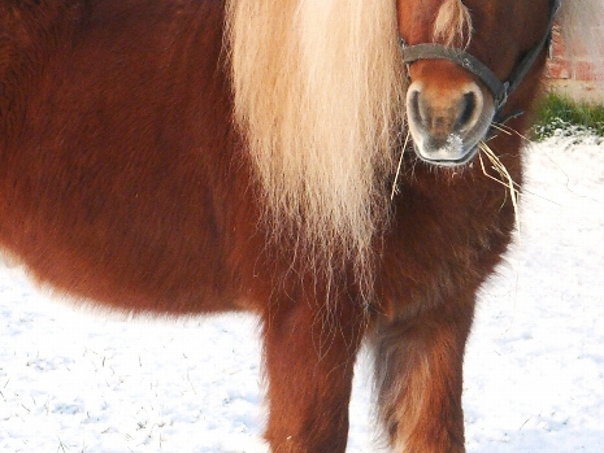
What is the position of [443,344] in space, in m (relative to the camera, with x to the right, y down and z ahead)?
(0.34, 0.28, 3.15)

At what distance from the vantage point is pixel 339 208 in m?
2.84

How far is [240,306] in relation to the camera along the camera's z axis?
3.13 meters

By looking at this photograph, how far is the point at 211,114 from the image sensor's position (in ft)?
10.1

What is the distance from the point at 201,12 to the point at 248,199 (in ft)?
1.74

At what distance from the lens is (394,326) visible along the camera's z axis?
3.18 m

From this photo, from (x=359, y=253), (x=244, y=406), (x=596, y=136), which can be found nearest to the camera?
(x=359, y=253)

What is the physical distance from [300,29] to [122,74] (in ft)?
1.59

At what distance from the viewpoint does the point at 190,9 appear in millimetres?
3247

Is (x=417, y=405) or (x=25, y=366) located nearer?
(x=417, y=405)

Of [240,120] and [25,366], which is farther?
[25,366]

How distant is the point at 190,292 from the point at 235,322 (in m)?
2.37

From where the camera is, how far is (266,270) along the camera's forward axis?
2988 millimetres

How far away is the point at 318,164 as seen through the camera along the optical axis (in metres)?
2.88

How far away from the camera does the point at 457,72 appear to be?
263 centimetres

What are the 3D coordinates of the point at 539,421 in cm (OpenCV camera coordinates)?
(82, 68, 458)

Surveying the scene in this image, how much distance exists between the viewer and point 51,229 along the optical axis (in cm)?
316

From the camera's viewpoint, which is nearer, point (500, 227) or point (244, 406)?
point (500, 227)

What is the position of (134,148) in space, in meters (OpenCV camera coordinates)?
(-0.40, -0.19, 3.11)

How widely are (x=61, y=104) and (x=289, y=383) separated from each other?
879 mm

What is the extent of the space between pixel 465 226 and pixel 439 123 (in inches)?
16.7

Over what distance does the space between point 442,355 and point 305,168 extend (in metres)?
0.60

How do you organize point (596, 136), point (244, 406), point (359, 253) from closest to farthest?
point (359, 253) < point (244, 406) < point (596, 136)
